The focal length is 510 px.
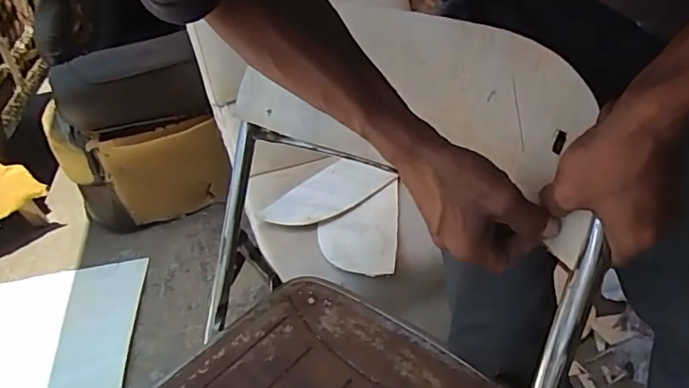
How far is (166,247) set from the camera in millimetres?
1465

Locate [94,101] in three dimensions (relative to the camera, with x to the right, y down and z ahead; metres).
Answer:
(-0.631, -0.234, 1.291)

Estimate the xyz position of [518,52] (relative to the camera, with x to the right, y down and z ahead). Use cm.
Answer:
(14.2, -11.6, 41.9)

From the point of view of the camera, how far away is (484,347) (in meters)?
0.531

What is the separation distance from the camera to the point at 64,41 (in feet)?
4.332

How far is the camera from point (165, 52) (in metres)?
1.390

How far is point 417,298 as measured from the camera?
0.924m

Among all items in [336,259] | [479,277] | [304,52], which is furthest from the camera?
[336,259]

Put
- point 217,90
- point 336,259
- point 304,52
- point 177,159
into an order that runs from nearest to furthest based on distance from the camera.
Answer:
1. point 304,52
2. point 336,259
3. point 217,90
4. point 177,159

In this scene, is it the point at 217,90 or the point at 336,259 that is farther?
the point at 217,90

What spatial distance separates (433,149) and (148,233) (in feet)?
4.395

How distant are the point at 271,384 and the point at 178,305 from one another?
0.774 m

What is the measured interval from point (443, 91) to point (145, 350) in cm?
101.3

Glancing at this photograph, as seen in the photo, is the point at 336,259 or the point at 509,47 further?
the point at 336,259

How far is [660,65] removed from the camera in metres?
0.313

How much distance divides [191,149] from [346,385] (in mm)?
1126

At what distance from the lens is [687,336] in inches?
21.68

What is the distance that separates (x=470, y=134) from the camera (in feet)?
1.546

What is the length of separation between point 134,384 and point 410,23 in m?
0.994

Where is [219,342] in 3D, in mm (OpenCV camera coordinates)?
(-158, 187, 645)

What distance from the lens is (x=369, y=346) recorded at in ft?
2.024

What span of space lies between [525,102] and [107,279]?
1.282 m
